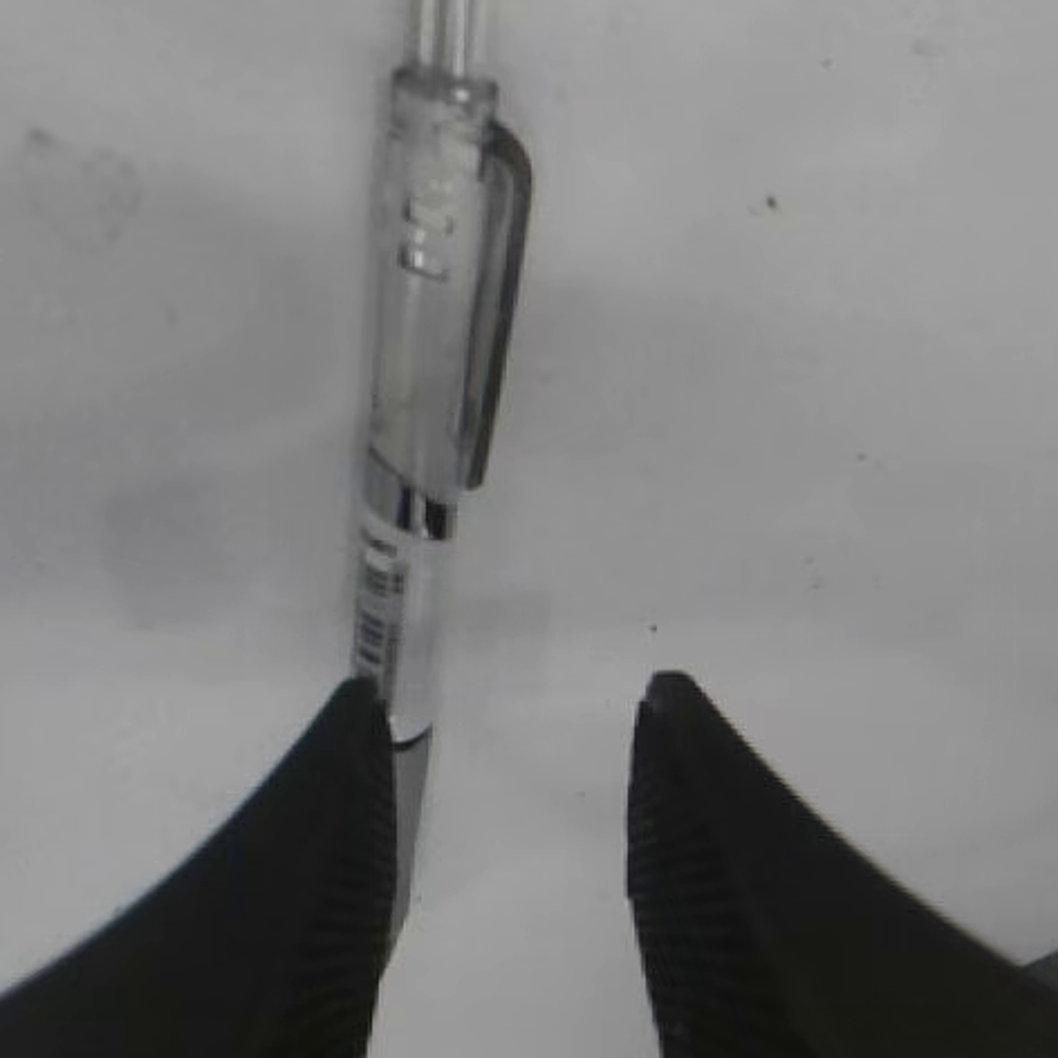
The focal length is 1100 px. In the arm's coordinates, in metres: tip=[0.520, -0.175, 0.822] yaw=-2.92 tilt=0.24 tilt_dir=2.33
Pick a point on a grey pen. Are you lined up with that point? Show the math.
Grey pen: pixel (456, 178)
Spot straight below the gripper: (475, 539)
Offset right in the picture ≈ -0.002 m
Offset up in the picture ≈ 0.051 m
Picture right, in the arm's axes = (cos(yaw), sin(yaw)) = (cos(-2.92), sin(-2.92)) = (-0.976, -0.220)
Picture up, in the arm's axes = (-sin(yaw), cos(yaw)) = (0.220, -0.976)
Move = offset right × picture right + offset up × picture up = -0.002 × (-0.976, -0.220) + 0.051 × (0.220, -0.976) = (0.013, -0.049) m
Goal = tip + move = (0.520, -0.175) + (0.013, -0.049) = (0.533, -0.224) m
Distance to move = √(0.013² + (-0.049)²) = 0.051 m
Lined up (within 0.02 m)? 0.051 ≥ 0.02, so no
